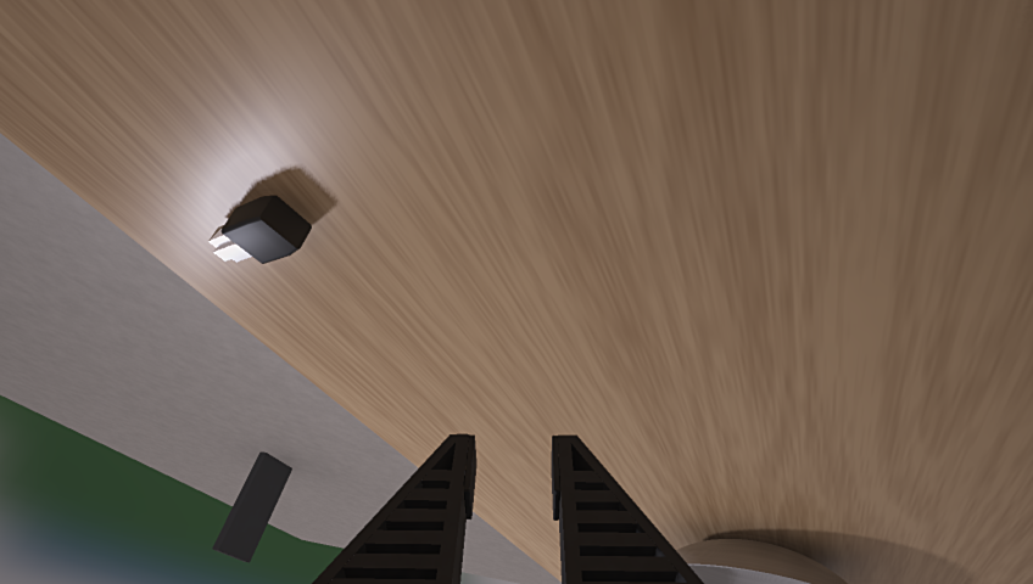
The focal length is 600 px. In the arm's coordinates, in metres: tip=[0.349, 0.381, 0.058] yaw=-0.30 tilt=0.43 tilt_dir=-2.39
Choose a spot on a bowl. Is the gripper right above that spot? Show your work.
Bowl: pixel (753, 561)
Where the gripper would land: (562, 258)
Offset right in the image ≈ 0.121 m
Offset up in the image ≈ -0.211 m
Image right, in the arm's axes = (cos(yaw), sin(yaw)) = (cos(-0.30), sin(-0.30)) = (0.955, -0.296)
Image up, in the arm's axes = (-sin(yaw), cos(yaw)) = (0.296, 0.955)
Move = offset right · image right + offset up · image up = 0.121 · (0.955, -0.296) + (-0.211) · (0.296, 0.955) = (0.053, -0.237) m
Goal = tip + move = (0.349, 0.381) + (0.053, -0.237) = (0.402, 0.144) m
Length of the move = √(0.053² + (-0.237)²) = 0.243 m
Lined up (within 0.02 m)? 0.243 ≥ 0.02, so no
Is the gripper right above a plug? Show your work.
Plug: pixel (261, 231)
Where the gripper would land: (562, 258)
Offset right in the image ≈ -0.093 m
Offset up in the image ≈ 0.000 m
Image right, in the arm's axes = (cos(yaw), sin(yaw)) = (cos(-0.30), sin(-0.30)) = (0.955, -0.296)
Image up, in the arm's axes = (-sin(yaw), cos(yaw)) = (0.296, 0.955)
Move = offset right · image right + offset up · image up = -0.093 · (0.955, -0.296) + 0.000 · (0.296, 0.955) = (-0.089, 0.028) m
Goal = tip + move = (0.349, 0.381) + (-0.089, 0.028) = (0.260, 0.409) m
Length of the move = √((-0.089)² + 0.028²) = 0.093 m
Lined up (within 0.02 m)? 0.093 ≥ 0.02, so no
